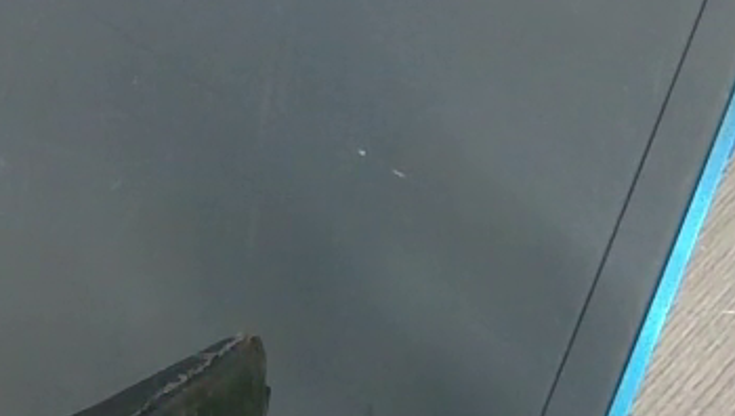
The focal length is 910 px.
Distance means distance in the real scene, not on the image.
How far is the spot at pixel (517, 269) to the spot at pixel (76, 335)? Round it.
11 cm
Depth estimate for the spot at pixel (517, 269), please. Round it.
22 cm
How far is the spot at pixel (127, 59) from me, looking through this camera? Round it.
24 cm
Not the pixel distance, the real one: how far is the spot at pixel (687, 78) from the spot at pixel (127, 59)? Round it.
14 cm
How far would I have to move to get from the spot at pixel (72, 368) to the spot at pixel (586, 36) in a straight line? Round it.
15 cm
